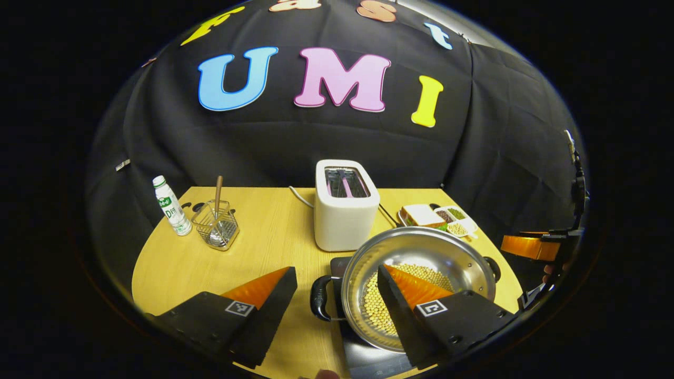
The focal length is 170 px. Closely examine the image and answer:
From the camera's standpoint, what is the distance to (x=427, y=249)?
275 millimetres

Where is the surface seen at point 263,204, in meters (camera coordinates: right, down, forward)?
(-0.259, 0.042, 0.529)

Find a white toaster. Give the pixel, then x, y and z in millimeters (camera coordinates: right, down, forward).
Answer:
(345, 205), at (8, 24, 301)

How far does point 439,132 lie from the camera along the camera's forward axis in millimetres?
741

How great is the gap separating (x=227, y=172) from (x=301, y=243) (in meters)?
0.538

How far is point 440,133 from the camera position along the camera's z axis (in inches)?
29.28

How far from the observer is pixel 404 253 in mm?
280

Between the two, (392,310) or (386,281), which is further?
(386,281)

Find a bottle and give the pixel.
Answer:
[171,208]

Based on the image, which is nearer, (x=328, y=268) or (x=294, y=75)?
(x=328, y=268)

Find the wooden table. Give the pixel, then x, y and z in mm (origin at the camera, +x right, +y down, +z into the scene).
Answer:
(273, 247), at (-167, 152, 385)

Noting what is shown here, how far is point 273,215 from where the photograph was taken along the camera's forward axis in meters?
0.492

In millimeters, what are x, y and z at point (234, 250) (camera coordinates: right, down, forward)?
(-270, 164, 349)

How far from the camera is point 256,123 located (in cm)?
55.7

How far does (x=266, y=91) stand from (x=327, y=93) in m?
0.232

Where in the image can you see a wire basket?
(215,227)

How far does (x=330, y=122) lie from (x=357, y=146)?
0.572 ft

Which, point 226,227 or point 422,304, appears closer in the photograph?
point 422,304

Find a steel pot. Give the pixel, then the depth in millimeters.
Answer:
[420, 251], 278 millimeters

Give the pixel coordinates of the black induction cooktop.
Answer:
[365,362]

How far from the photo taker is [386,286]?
11.1 centimetres

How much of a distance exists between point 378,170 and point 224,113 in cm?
76.8

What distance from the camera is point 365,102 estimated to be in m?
0.592
